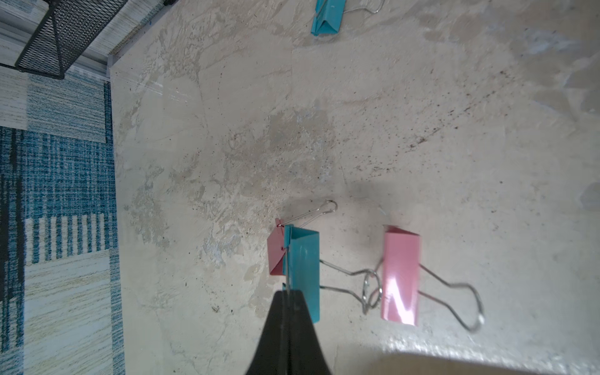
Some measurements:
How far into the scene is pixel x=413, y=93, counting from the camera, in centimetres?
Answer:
about 16.0 centimetres
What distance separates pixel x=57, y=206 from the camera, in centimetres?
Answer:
about 37.4 centimetres
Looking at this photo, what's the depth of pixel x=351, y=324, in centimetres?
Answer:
about 18.0 centimetres
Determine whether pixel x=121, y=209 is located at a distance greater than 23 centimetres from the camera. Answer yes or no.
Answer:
yes
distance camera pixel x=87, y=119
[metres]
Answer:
about 0.430 metres
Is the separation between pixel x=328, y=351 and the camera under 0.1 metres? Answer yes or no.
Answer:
no
